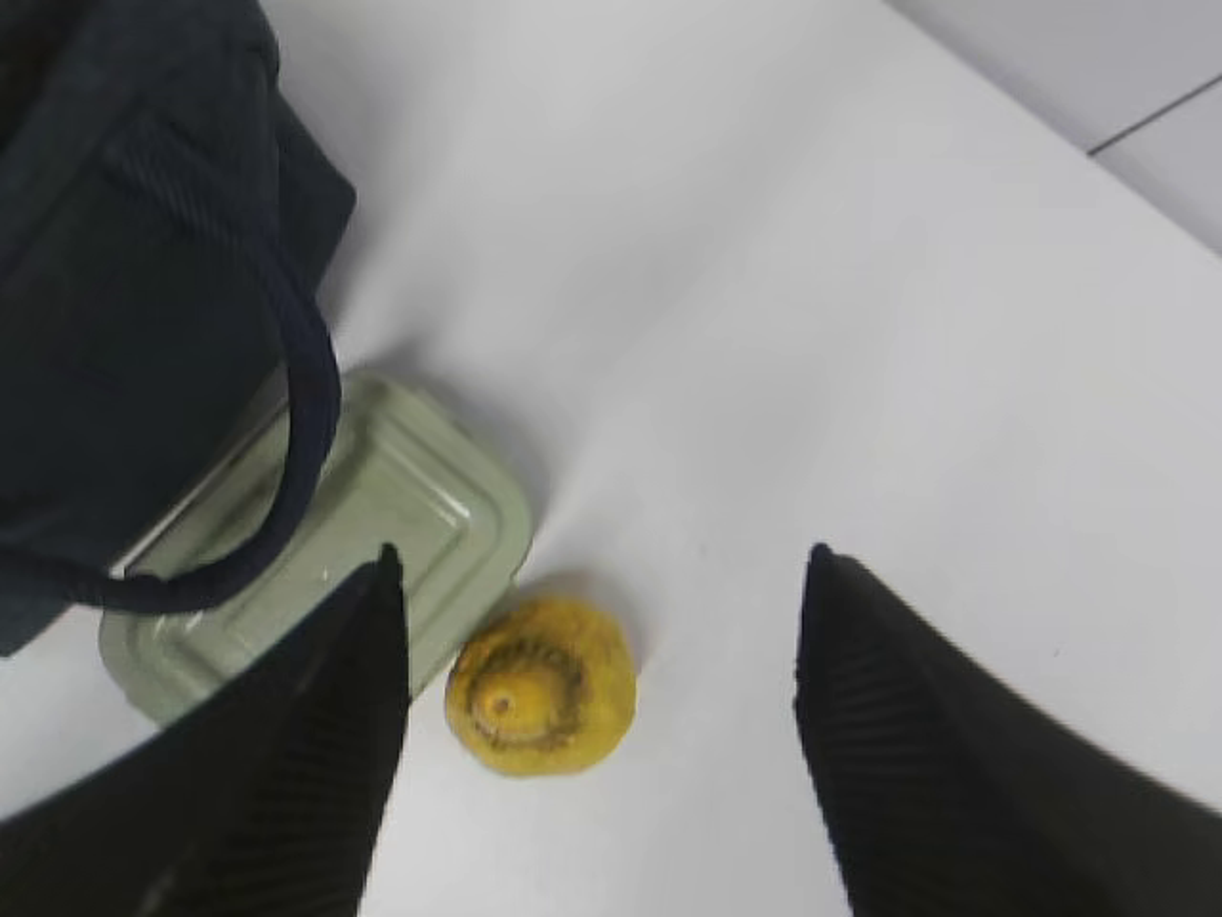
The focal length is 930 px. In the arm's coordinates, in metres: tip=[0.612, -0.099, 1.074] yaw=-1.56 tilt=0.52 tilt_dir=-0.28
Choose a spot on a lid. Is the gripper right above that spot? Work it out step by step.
Lid: pixel (409, 486)
Where the gripper would land: (496, 536)
Offset right in the image ≈ -0.032 m
Offset up in the image ≈ 0.018 m
Image right, in the arm's axes = (cos(yaw), sin(yaw)) = (cos(-1.56), sin(-1.56)) = (0.011, -1.000)
Image up, in the arm's axes = (-sin(yaw), cos(yaw)) = (1.000, 0.011)
Move = offset right · image right + offset up · image up = -0.032 · (0.011, -1.000) + 0.018 · (1.000, 0.011) = (0.018, 0.032) m
Goal = tip + move = (0.612, -0.099) + (0.018, 0.032) = (0.630, -0.067) m
Distance to move = √(0.018² + 0.032²) = 0.037 m
Lined up (within 0.02 m)? 0.037 ≥ 0.02, so no
